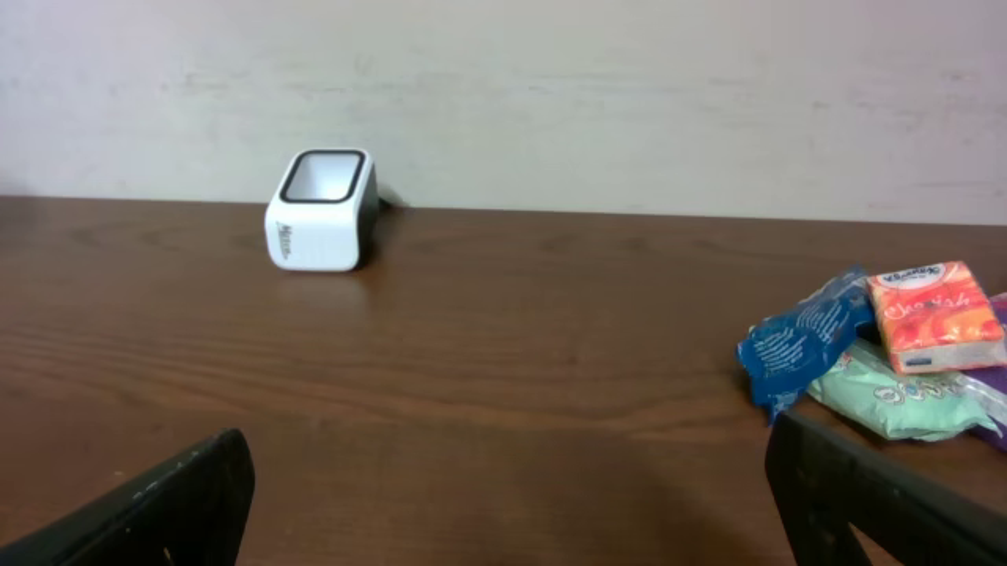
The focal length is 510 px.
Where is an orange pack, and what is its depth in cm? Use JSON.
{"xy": [938, 324], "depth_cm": 31.7}
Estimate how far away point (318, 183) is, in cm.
48.6
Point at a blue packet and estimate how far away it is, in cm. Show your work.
Location: (795, 345)
Edges: (789, 313), (832, 365)
Size in pixels = √((832 − 789)² + (365 − 313)²) = 67 px
Actual size ≈ 4.1 cm
Depth = focal length × actual size / size in pixels = 510 × 4.1 / 67 = 31.2 cm
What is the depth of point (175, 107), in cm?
57.8
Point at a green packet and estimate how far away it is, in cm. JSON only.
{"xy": [907, 406], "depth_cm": 29.7}
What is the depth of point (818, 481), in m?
0.08
